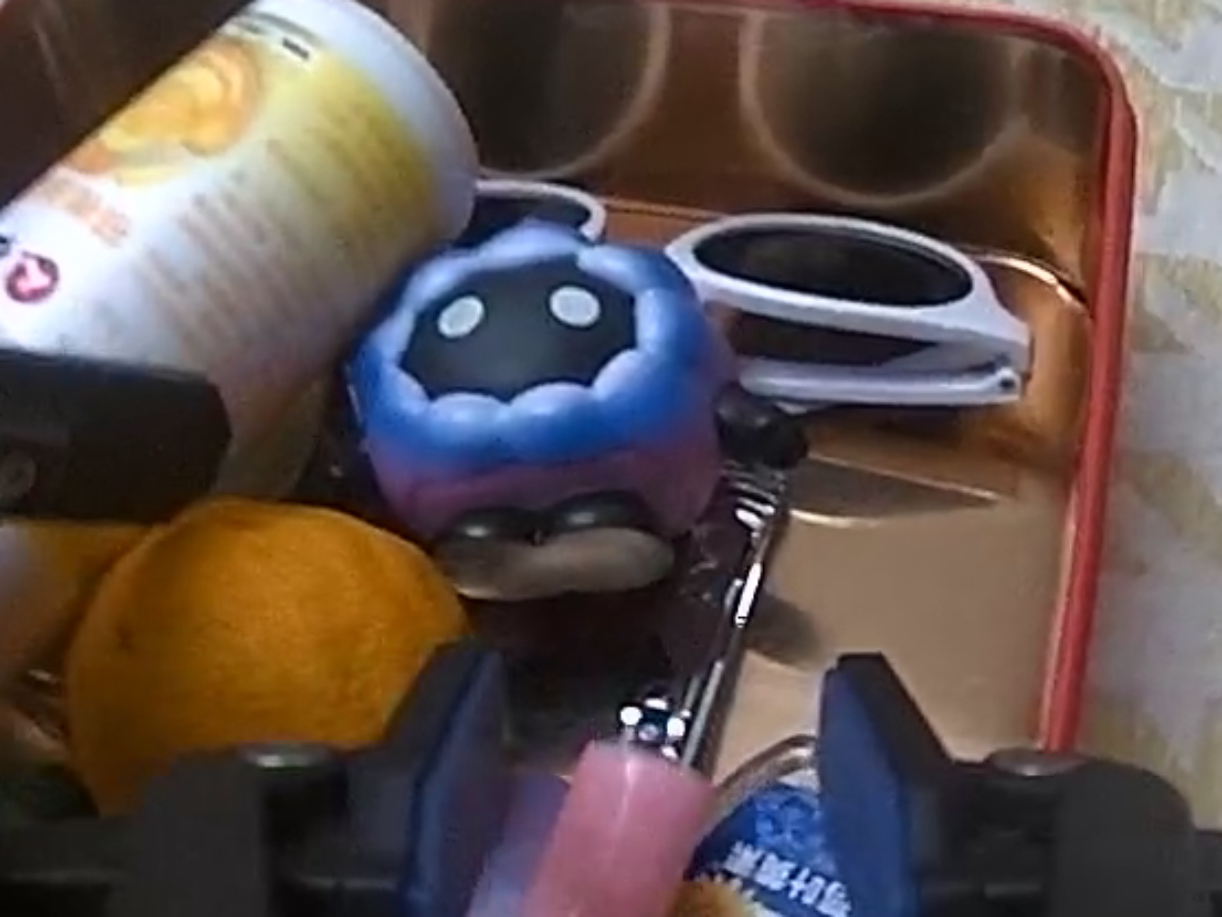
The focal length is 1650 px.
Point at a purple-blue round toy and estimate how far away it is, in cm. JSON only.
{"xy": [535, 385], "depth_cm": 20.7}
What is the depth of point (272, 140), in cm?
21.1
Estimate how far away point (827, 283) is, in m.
0.245
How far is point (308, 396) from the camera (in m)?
0.220
